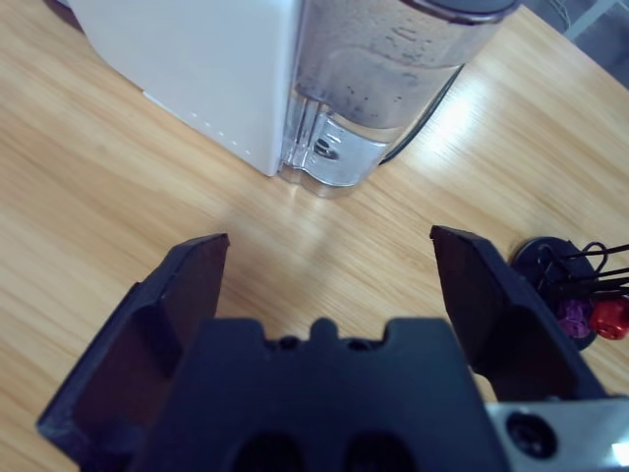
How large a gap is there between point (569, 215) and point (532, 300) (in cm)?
32.2

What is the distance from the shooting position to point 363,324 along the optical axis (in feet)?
0.768

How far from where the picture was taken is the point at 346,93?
5.53 inches

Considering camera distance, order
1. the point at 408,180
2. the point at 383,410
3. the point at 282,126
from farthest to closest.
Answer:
the point at 408,180 → the point at 282,126 → the point at 383,410

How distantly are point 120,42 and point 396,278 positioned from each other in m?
0.266

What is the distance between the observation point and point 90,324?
0.194m

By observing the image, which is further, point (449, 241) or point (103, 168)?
point (103, 168)

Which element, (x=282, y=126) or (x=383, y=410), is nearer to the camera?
(x=383, y=410)

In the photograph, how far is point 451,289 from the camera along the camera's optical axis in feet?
0.342

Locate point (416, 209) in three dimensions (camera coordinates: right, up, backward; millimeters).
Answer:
(86, 38, -270)

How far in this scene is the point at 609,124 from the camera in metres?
0.362

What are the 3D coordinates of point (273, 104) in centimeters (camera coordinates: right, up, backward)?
(-2.7, 8.1, -16.2)

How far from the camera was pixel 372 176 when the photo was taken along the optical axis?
26.8 cm

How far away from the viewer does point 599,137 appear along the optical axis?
0.351 metres

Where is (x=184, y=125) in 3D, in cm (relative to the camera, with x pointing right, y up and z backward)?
(-11.4, 10.3, -24.1)

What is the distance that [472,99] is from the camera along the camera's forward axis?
0.317m

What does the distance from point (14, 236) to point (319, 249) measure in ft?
0.709

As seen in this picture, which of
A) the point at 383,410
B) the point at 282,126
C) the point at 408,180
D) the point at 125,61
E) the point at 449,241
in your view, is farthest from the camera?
the point at 408,180

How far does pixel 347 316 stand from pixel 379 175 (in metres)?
0.131

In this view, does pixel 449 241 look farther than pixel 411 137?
No

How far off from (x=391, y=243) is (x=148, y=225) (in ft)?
0.637

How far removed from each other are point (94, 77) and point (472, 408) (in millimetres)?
327

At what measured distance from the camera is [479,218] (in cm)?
28.2
